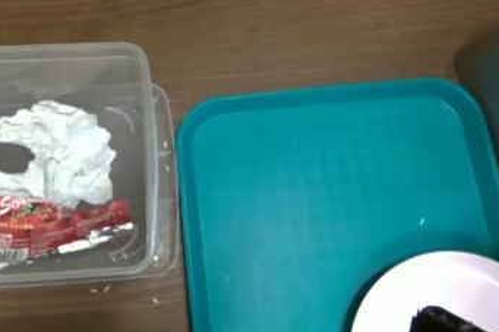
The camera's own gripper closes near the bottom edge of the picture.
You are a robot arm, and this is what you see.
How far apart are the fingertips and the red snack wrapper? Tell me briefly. That's about 0.348m.
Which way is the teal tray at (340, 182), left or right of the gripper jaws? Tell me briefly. I'm going with right.
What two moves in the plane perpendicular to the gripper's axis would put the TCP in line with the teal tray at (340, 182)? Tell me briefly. It's 0.150m to the right and 0.154m down.
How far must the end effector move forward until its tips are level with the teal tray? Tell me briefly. Still 0.333m.
